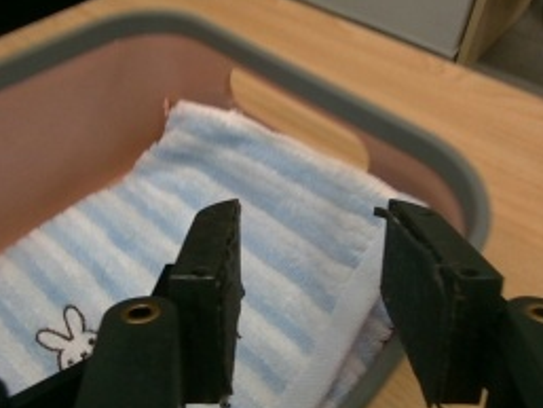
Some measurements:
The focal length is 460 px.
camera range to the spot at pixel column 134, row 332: 6.6 cm.
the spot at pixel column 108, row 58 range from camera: 22.2 cm.
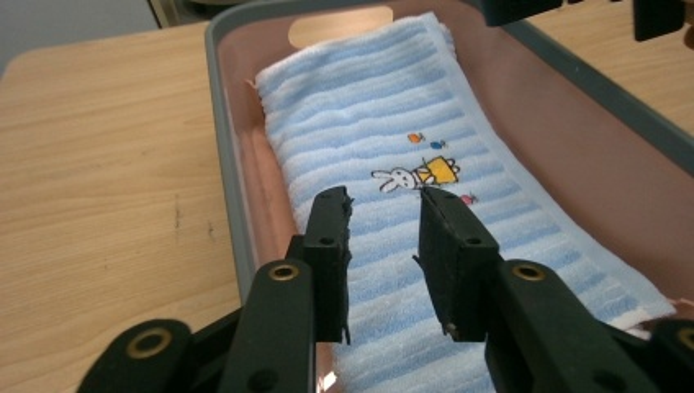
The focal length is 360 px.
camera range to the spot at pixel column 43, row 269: 21.5 cm.
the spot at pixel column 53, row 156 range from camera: 27.6 cm.
